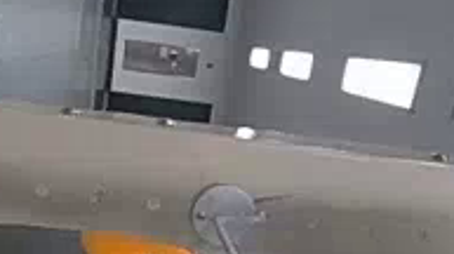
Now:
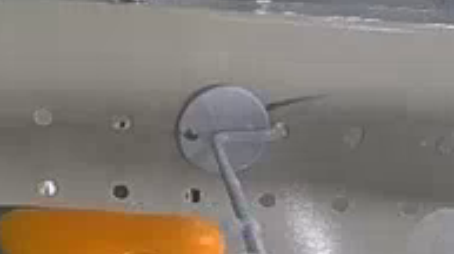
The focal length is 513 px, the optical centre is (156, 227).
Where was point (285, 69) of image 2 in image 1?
[267, 176]
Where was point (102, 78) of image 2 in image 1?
[142, 174]
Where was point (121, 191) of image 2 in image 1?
hidden
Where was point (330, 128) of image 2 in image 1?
[297, 217]
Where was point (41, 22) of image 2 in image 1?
[105, 135]
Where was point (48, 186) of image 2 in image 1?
hidden
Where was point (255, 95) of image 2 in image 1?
[245, 192]
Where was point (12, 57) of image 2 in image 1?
[83, 156]
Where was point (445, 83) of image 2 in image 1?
[374, 192]
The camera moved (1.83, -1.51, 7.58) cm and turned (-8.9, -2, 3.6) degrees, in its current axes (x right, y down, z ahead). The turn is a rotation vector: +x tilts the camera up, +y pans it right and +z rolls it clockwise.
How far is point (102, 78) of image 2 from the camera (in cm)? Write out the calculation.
Same point in image 1: (142, 174)
Lens distortion: small
Corrected for the turn = (142, 174) rotated by (8.9, 2, -3.6) degrees = (154, 92)
Parallax in x = 154 - 102 = 52 px
Pixels from centre = 154 - 156 = -2 px
Depth = (focal length * move right - pixels from centre * move ahead) / parallax = (513 * 1.83 - (-2) * 7.58) / 52 = (938.79 - (-15.16)) / 52 = 953.95 / 52 = 18.3 cm
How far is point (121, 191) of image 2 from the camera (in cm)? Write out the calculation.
Same point in image 1: hidden, so can't triangulate
Estimated depth ~ 20.2 cm
